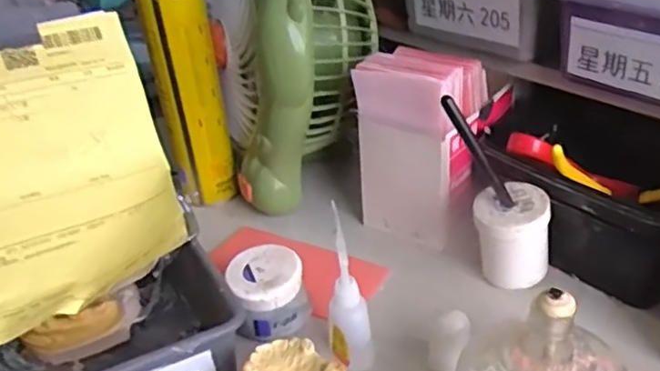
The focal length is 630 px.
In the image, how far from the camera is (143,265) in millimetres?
439

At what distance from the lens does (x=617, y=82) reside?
441 millimetres

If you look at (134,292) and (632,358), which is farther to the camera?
(134,292)

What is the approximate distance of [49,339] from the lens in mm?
433

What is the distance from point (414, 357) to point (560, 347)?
129 mm

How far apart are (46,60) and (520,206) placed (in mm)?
355

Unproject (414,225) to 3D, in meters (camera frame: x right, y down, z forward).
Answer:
(0.074, 0.034, 0.538)

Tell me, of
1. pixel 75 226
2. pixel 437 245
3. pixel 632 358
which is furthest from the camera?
pixel 437 245

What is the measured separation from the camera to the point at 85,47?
1.631ft

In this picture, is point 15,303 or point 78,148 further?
point 78,148

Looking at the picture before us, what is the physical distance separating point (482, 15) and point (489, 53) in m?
0.03

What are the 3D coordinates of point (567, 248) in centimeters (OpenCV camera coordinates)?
(18.8, 5.0, 47.4)

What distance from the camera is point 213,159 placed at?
0.61 metres

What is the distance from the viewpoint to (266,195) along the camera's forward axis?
0.58 m

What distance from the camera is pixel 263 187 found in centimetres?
58.1

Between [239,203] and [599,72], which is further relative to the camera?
[239,203]

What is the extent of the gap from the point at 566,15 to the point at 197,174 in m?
0.36

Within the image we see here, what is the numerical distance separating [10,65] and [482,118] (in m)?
0.35

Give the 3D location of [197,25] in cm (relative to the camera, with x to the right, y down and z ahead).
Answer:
(-11.1, -13.6, 57.4)

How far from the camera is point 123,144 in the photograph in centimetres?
49.2

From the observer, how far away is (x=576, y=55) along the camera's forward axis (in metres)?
0.46

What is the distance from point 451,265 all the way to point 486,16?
212 mm

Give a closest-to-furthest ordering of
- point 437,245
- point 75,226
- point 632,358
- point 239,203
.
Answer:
point 632,358 → point 75,226 → point 437,245 → point 239,203
